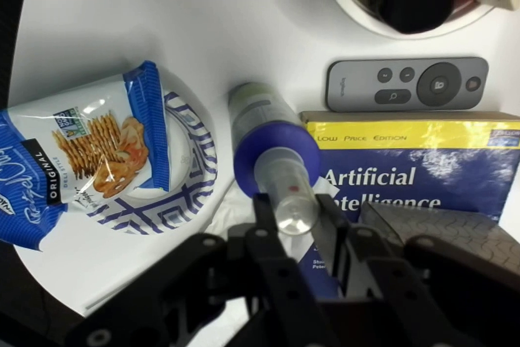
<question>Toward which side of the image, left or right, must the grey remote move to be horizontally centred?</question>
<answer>left</answer>
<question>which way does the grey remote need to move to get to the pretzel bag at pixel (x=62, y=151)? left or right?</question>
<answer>left</answer>
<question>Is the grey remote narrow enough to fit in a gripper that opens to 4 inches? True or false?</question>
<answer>true</answer>
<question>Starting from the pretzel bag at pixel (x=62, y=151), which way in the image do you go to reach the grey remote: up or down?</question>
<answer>up</answer>
